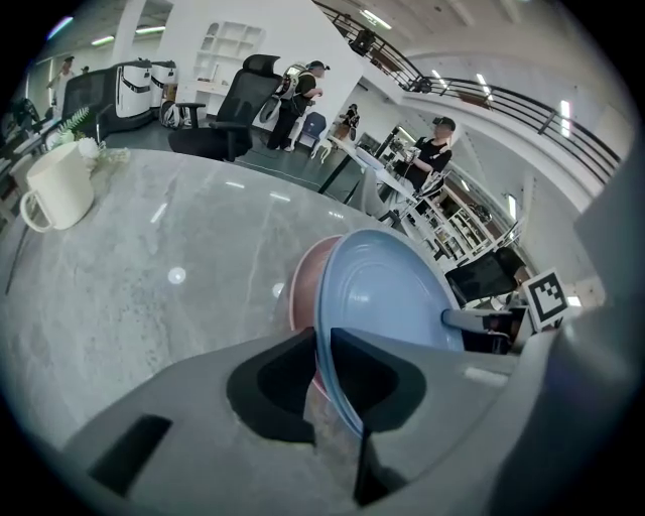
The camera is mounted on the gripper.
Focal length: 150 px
the surface at [412, 327] → the pink plate at pixel [304, 286] length (millimetres): 137
the surface at [318, 169] → the surface at [282, 215] length (millimetres): 2732
the surface at [260, 259] → the surface at [278, 283] length (millimetres): 39
